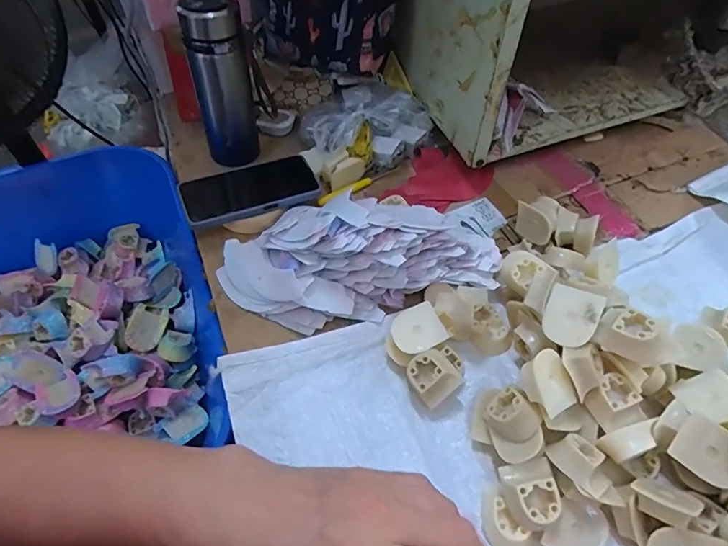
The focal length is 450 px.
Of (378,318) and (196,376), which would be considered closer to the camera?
(378,318)

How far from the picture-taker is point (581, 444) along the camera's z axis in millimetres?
371

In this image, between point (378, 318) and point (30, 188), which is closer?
point (378, 318)

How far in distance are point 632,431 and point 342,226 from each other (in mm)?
306

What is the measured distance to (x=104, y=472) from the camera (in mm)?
249

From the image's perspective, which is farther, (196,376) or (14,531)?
(196,376)

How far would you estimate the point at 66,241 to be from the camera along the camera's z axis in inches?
30.66

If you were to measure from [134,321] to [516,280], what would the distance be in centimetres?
46.8

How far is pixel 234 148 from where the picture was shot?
0.607m

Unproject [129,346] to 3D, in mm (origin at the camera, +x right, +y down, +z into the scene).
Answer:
(-302, 95, 573)

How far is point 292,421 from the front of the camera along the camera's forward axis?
41.9 cm

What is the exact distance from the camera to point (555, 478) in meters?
0.367

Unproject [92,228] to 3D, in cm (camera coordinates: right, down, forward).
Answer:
(-47.8, -7.8, 78.0)

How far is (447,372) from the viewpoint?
410mm

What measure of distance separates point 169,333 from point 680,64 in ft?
2.579

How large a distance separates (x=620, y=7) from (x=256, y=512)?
91.1cm

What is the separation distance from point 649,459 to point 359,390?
255 millimetres

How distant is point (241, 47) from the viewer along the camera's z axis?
51.4 centimetres

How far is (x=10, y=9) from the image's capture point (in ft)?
1.254

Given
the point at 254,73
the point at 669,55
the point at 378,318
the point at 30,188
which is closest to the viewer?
the point at 378,318

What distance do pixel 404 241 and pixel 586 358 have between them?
187mm

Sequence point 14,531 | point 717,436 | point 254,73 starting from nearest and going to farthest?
point 14,531 → point 717,436 → point 254,73

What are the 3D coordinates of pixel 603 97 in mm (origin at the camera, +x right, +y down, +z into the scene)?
(331, -243, 626)
